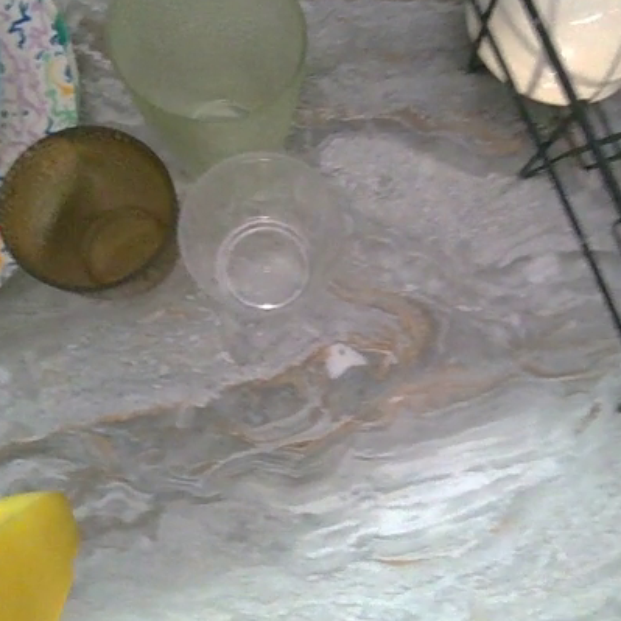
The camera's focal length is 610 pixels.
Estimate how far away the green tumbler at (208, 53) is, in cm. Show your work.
True span ≈ 7.8 cm
Endpoints: (133, 98), (298, 1)
Span in the image = √((298 - 133)² + (98 - 1)²) = 191 px
Distance = focal length × true span / span in the image = 610 × 7.8 / 191 = 24.9 cm
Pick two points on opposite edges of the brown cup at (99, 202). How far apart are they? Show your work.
True span ≈ 7.3 cm
Endpoints: (6, 246), (167, 171)
Span in the image = √((167 - 6)² + (246 - 171)²) = 178 px
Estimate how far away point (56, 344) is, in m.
0.322
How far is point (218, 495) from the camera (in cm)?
32.1
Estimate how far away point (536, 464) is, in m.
0.349
